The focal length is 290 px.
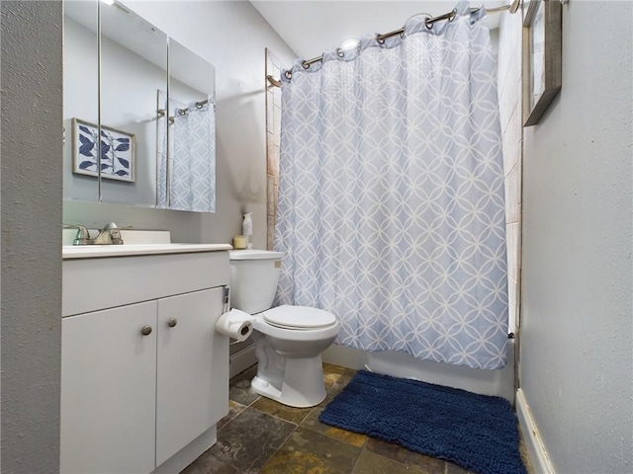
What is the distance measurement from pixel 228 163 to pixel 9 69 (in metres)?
1.47

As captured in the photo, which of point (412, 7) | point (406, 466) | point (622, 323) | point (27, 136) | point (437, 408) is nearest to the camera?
point (27, 136)

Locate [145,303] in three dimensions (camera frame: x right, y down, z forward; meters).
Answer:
(-0.51, 0.20, 0.87)

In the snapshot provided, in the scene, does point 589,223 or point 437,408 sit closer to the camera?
point 589,223

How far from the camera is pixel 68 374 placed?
70cm

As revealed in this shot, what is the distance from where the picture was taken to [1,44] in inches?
12.1

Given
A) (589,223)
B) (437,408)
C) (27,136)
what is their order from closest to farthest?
(27,136)
(589,223)
(437,408)

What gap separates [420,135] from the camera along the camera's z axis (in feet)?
5.01

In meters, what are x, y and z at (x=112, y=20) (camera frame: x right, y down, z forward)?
(-0.83, -0.88, 1.17)

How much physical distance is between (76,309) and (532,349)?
59.9 inches

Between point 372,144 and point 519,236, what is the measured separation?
878 millimetres

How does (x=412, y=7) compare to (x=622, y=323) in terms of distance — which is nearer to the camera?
(x=622, y=323)

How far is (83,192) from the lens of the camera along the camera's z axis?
1090mm

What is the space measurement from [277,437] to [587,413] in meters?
1.06

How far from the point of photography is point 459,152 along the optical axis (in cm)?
144

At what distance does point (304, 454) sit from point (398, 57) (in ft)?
6.48

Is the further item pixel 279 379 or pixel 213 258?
pixel 279 379

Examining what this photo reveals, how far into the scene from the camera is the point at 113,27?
1.17 m

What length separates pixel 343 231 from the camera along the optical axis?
5.65ft

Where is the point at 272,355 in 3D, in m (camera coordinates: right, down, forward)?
(-0.25, 0.68, 1.64)

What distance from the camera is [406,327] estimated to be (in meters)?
1.56

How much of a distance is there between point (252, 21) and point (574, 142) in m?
2.00

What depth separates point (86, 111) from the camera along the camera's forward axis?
109cm
